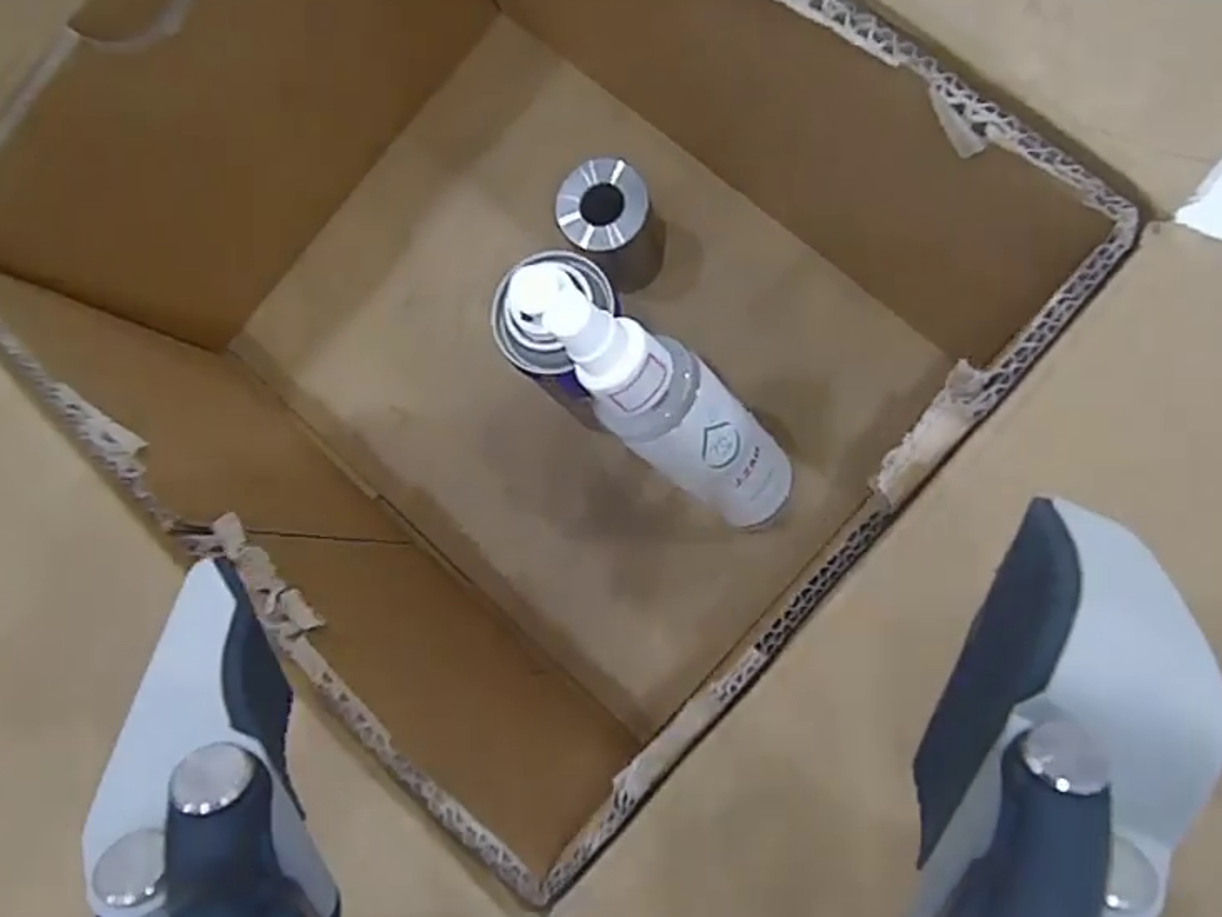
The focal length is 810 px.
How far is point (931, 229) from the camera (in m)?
0.27
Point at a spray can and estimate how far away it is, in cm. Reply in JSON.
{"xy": [535, 340], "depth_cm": 27.3}
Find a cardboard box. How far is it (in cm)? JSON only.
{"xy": [224, 17], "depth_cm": 29.4}
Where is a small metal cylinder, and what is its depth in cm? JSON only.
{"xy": [602, 207], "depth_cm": 33.7}
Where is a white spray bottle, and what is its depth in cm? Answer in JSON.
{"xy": [647, 384], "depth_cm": 25.3}
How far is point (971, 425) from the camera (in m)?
0.20
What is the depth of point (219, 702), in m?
0.09
